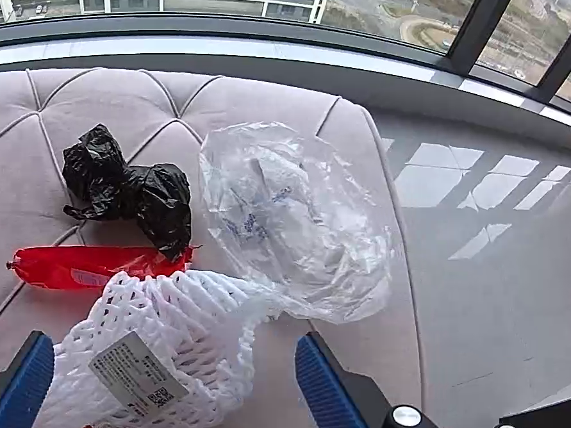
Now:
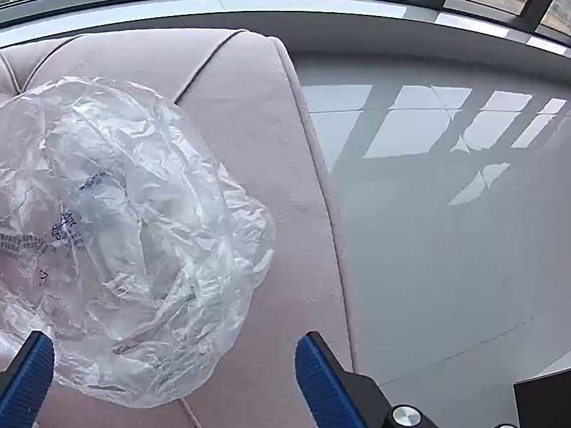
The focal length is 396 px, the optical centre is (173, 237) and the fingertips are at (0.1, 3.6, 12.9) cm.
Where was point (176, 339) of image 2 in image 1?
[346, 295]
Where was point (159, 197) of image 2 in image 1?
[336, 211]
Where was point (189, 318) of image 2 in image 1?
[353, 283]
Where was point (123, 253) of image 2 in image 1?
[305, 243]
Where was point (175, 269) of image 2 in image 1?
[339, 256]
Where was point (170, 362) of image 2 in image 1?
[342, 309]
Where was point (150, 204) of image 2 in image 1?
[327, 215]
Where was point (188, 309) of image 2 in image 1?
[355, 277]
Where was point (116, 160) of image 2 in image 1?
[296, 183]
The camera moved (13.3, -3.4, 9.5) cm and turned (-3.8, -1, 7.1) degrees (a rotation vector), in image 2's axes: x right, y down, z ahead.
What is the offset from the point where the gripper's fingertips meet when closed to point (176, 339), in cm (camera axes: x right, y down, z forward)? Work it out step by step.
In image 1: (346, 295)
Lens distortion: too large to triangulate
Estimated depth ≈ 16.5 cm
Right of the camera = (x − centre x) × depth ÷ focal length = (176 − 173) × 16.5 ÷ 396 = 0.1 cm
Down from the camera = (y − centre y) × depth ÷ focal length = (339 − 237) × 16.5 ÷ 396 = 4.2 cm
From the fingertips = (right, down, depth) − fingertips = (0.1, 4.2, 16.5) − (0.1, 3.6, 12.9) = (0.0, 0.6, 3.6) cm
Between the fingers? no
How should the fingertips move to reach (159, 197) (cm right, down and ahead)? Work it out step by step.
In image 1: (336, 211)
Lens distortion: too large to triangulate
Estimated depth ≈ 18.7 cm
Right of the camera = (x − centre x) × depth ÷ focal length = (159 − 173) × 18.7 ÷ 396 = -0.7 cm
Down from the camera = (y − centre y) × depth ÷ focal length = (197 − 237) × 18.7 ÷ 396 = -1.9 cm
From the fingertips = (right, down, depth) − fingertips = (-0.7, -1.9, 18.7) − (0.1, 3.6, 12.9) = (-0.8, -5.5, 5.8) cm
Between the fingers? no
